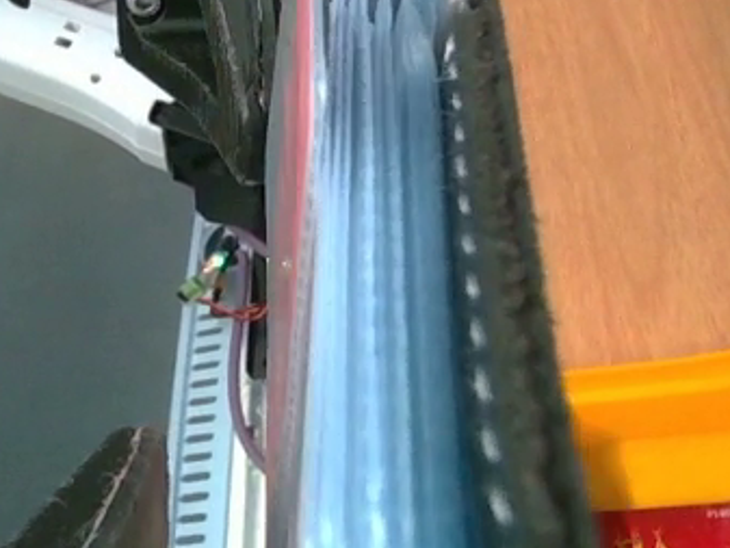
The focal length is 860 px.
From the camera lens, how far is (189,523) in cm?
47.3

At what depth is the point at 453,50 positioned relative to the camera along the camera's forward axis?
0.062m

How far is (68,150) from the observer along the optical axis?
0.663m

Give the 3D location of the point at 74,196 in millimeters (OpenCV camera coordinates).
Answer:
(-223, -59, 634)

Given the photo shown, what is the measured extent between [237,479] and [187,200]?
204 mm

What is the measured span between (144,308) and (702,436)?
1.096 ft

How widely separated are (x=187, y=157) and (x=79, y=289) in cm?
21.2

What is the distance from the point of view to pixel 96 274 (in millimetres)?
587

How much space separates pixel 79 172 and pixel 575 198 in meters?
0.376

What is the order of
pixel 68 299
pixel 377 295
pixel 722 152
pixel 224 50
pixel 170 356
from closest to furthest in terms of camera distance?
pixel 377 295, pixel 224 50, pixel 722 152, pixel 170 356, pixel 68 299

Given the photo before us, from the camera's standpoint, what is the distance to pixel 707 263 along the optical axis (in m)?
0.441

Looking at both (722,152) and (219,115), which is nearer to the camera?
(219,115)

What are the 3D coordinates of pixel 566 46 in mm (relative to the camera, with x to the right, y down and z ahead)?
(125, -142, 534)

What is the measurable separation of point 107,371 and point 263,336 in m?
0.119

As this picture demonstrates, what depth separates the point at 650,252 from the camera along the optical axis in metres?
0.454

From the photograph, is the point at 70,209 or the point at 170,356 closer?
the point at 170,356

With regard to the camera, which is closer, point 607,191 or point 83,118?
point 83,118

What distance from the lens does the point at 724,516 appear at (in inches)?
14.95

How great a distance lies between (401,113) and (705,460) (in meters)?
0.376

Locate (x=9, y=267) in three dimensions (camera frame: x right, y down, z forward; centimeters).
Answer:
(-26.8, -0.4, 62.3)

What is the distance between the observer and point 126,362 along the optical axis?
1.773ft

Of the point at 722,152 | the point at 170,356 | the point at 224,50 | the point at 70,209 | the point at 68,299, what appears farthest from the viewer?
the point at 70,209

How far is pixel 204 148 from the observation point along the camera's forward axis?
0.404 meters
